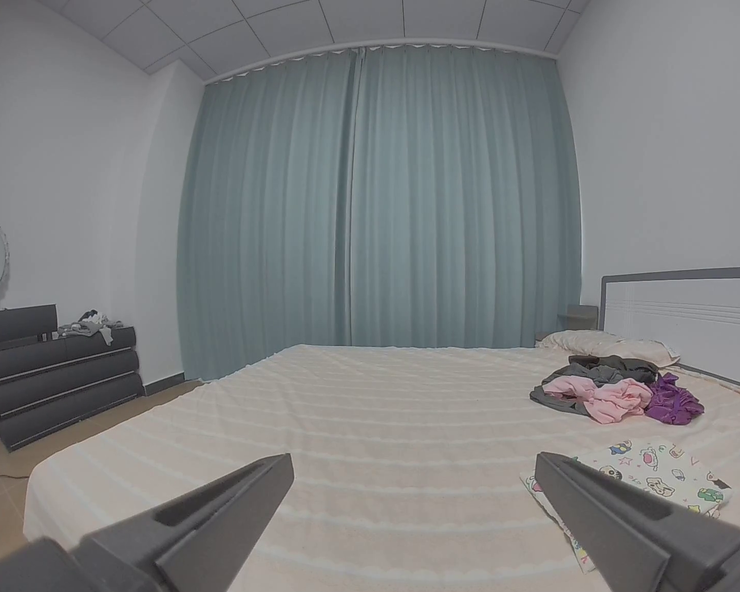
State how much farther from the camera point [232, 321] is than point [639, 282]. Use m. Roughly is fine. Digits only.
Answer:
1.0
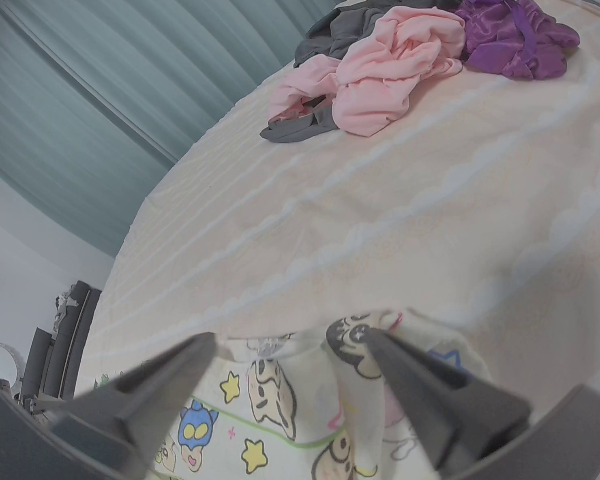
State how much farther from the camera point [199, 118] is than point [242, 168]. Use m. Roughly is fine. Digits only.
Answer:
0.8
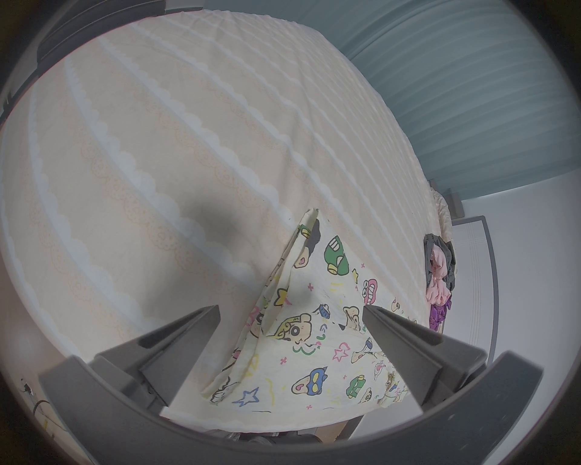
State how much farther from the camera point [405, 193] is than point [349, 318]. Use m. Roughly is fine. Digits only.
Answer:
0.3
